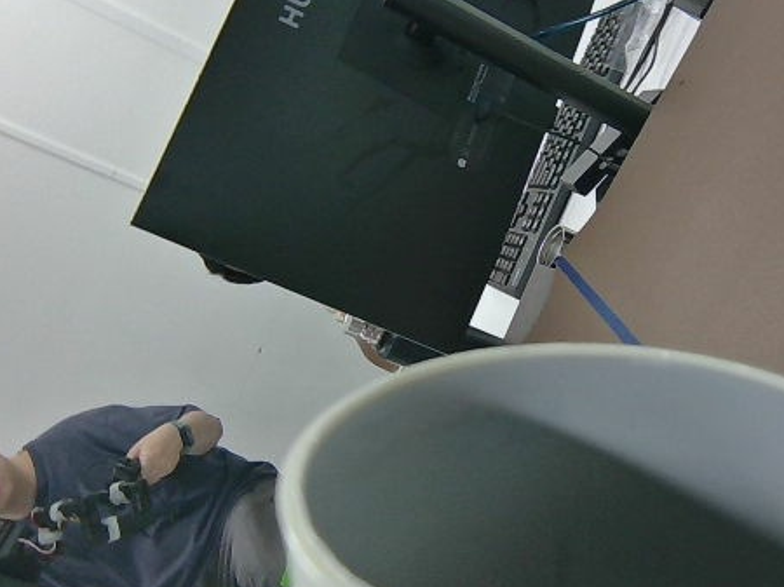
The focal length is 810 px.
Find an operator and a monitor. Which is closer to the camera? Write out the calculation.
Operator: pixel (164, 535), depth ≈ 181.4 cm
Monitor: pixel (391, 108), depth ≈ 75.3 cm
Compare the depths: 75.3 < 181.4
Answer: monitor
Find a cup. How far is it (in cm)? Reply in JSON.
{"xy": [619, 546], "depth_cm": 14.4}
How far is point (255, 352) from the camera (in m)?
2.64
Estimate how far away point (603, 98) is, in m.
0.75
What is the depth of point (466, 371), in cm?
13.8
